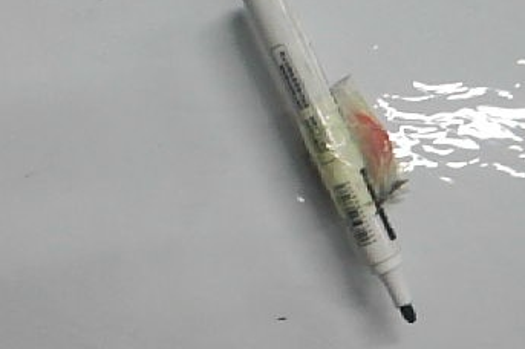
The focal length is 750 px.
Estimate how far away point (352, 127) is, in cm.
26.5
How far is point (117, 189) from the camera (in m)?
0.28
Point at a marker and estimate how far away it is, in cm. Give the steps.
Pixel: (296, 69)
Opposite edges: (310, 152), (350, 134)
Span in the image = √((350 - 310)² + (152 - 134)²) = 44 px
Real span ≈ 1.5 cm
Depth = focal length × real span / span in the image = 750 × 1.5 / 44 = 25.6 cm
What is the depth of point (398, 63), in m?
0.28
